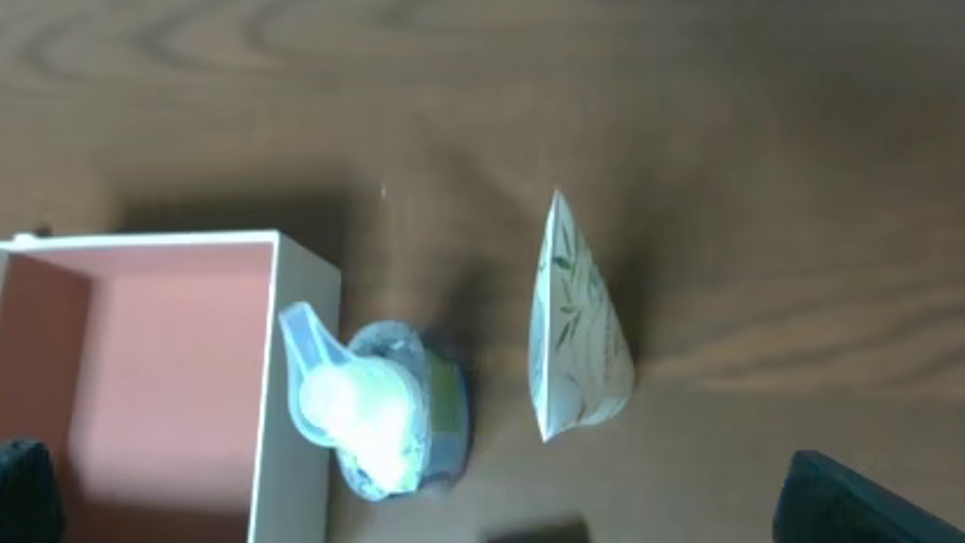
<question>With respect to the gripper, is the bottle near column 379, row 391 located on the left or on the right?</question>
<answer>It's left for the bottle near column 379, row 391.</answer>
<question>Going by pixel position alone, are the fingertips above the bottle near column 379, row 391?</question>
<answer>No.</answer>
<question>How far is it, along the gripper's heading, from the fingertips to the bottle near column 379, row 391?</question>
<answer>186 mm from the fingertips.</answer>
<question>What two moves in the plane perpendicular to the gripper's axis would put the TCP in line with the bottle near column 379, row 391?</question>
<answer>Move the gripper 12 mm left and 119 mm down.</answer>
